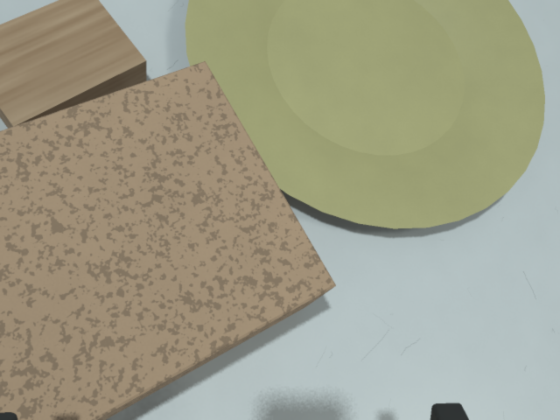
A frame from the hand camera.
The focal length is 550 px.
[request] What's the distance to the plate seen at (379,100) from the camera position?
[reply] Roughly 28.9 centimetres.
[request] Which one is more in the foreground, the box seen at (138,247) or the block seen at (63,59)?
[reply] The box is nearer the lens.
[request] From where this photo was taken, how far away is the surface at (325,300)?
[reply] Close to 24.8 centimetres.
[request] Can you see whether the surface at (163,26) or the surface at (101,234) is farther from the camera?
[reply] I think the surface at (163,26).
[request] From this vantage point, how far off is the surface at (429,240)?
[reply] I'd say 27.1 centimetres.
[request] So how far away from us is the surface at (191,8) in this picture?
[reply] It's roughly 27.0 centimetres from the lens.
